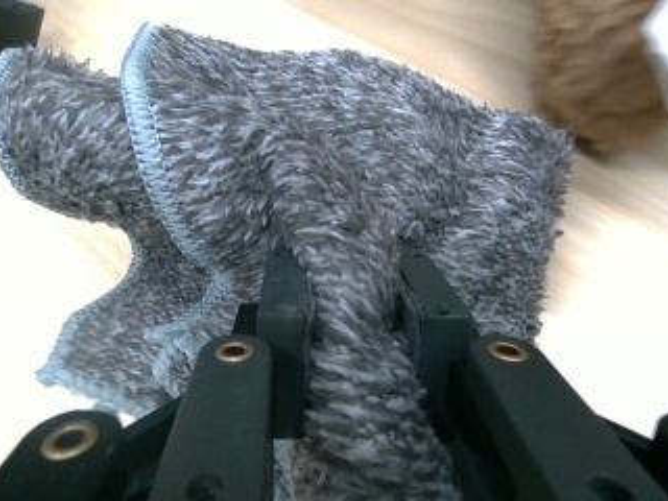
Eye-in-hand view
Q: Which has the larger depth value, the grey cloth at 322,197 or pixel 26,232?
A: pixel 26,232
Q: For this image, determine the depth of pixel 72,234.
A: about 15.0 centimetres
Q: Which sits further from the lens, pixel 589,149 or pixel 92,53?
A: pixel 92,53
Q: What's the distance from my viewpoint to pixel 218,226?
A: about 9.1 centimetres
